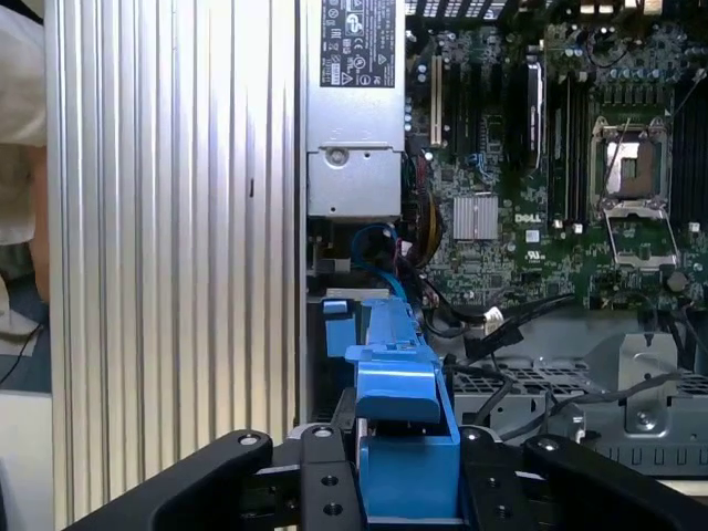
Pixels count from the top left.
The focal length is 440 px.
So how far is the carrier at (403, 438) from the point at (319, 502)?
a. 3.1 cm
b. 5.3 cm
Answer:
a. 3.1 cm
Using depth, how far is the point at (483, 28) from the point at (287, 456)?
a. 20.0 cm
b. 45.0 cm
c. 30.0 cm
Answer:
b. 45.0 cm
Camera distance of the carrier at (403, 438)?
a. 5.9 cm
b. 10.8 cm
Answer:
b. 10.8 cm
For my depth test, please say which of the point at (319, 502) and the point at (240, 95) is the farther object.
a. the point at (240, 95)
b. the point at (319, 502)
Answer:
a. the point at (240, 95)
Is the point at (483, 28) at a shallower depth than the point at (287, 456)?
a. No
b. Yes
Answer:
a. No
Calculate the distance from the point at (229, 233) to the point at (439, 497).
a. 40.1 cm
b. 23.3 cm
Answer:
a. 40.1 cm
Am I right that the point at (229, 233) is closer to the camera than the point at (439, 497), or not?
a. No
b. Yes
Answer:
a. No
In this picture, how far from the camera is the point at (343, 485)?
a. 1.9 cm
b. 9.0 cm
c. 4.1 cm
Answer:
b. 9.0 cm
